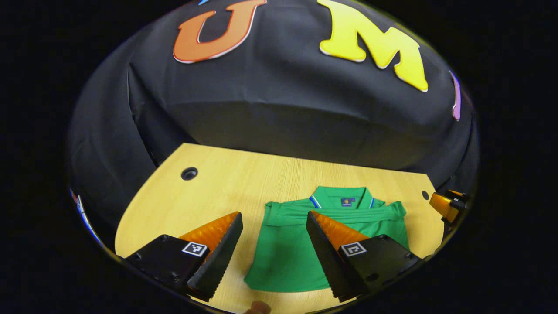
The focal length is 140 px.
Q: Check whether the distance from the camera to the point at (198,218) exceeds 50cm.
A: No
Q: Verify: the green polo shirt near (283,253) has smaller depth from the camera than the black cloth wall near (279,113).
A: Yes
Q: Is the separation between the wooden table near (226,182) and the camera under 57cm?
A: Yes
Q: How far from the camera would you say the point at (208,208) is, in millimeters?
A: 261mm
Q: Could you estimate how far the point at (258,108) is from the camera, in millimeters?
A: 322mm
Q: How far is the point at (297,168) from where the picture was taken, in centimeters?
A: 37.9cm
